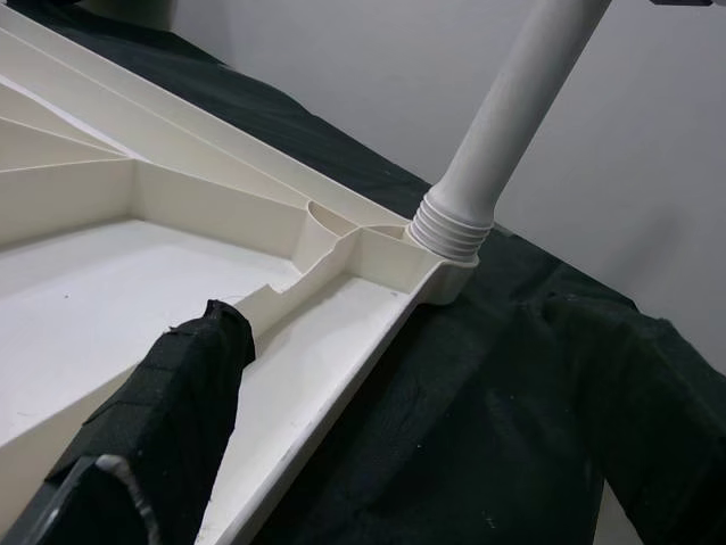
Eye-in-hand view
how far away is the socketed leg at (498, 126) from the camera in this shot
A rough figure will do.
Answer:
30 centimetres.
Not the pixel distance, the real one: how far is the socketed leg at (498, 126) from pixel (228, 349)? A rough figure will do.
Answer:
26 centimetres.
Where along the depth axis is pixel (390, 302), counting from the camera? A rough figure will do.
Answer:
30 centimetres.
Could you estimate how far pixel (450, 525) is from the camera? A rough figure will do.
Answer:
18 centimetres.
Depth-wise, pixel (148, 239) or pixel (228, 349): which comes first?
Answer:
Pixel (228, 349).
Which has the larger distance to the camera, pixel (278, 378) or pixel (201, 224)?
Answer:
Pixel (201, 224).
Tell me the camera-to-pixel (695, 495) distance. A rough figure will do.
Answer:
6 centimetres.
